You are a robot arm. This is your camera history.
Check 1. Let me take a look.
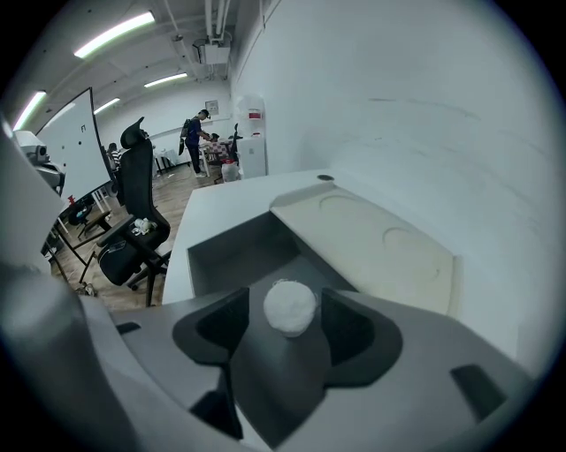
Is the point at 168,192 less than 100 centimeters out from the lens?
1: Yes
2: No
2
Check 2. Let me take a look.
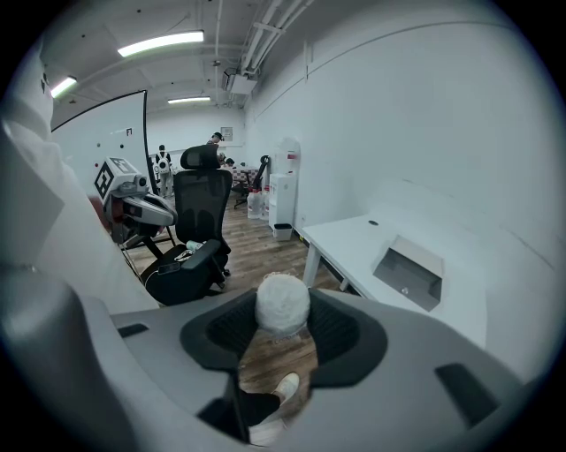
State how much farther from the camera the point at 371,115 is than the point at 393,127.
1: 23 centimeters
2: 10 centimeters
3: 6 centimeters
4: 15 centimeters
2
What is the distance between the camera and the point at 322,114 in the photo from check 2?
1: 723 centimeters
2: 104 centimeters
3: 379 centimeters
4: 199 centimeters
2
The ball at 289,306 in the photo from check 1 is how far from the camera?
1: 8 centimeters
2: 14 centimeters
1
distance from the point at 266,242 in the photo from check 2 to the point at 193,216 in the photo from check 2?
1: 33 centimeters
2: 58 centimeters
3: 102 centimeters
3
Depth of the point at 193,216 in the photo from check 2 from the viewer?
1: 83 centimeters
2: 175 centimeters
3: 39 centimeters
1
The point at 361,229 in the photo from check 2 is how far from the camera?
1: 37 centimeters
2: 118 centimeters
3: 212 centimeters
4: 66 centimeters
4
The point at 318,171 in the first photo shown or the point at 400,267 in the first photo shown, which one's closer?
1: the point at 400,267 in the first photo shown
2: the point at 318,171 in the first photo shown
1
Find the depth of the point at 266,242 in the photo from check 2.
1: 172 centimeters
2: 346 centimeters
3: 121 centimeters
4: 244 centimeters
1
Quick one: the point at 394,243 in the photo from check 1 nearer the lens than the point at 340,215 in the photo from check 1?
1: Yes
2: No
1
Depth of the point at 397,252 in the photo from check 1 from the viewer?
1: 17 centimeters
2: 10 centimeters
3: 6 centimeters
2
